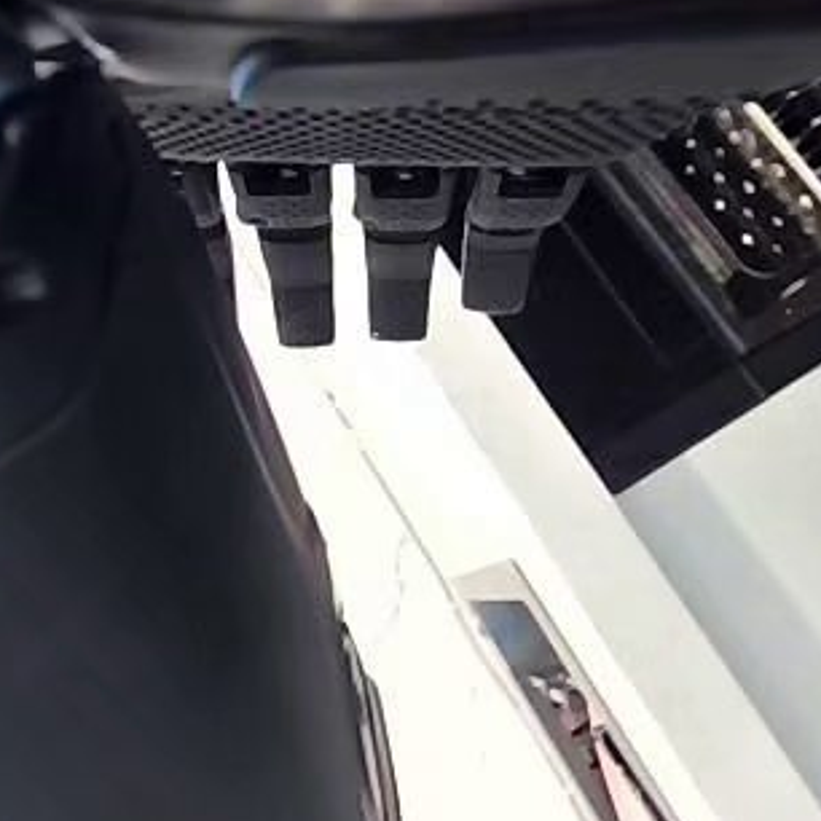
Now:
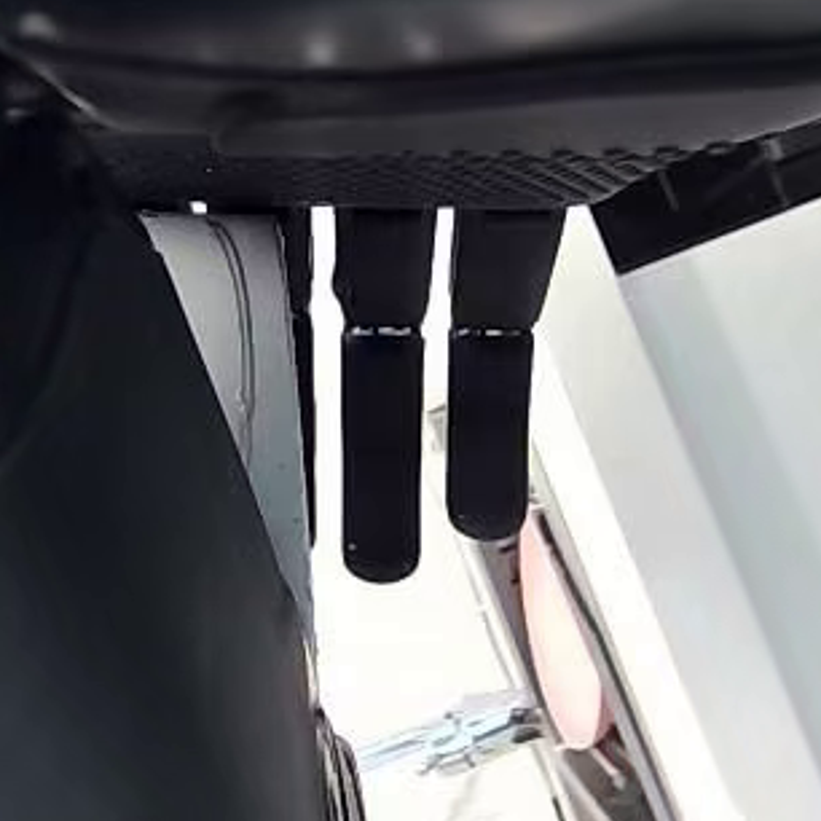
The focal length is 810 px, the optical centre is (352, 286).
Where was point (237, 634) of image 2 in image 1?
on the gripper
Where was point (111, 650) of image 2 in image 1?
on the gripper
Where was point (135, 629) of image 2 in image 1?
on the gripper
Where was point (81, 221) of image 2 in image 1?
on the gripper
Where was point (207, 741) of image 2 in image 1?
on the gripper
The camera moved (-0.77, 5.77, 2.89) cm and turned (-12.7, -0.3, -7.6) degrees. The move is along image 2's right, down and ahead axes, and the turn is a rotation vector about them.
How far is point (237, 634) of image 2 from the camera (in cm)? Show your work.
In image 1: it moves with the camera, so can't triangulate
Depth by eye ≈ 7.6 cm
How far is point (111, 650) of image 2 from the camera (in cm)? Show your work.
In image 1: it moves with the camera, so can't triangulate
Depth by eye ≈ 6.3 cm
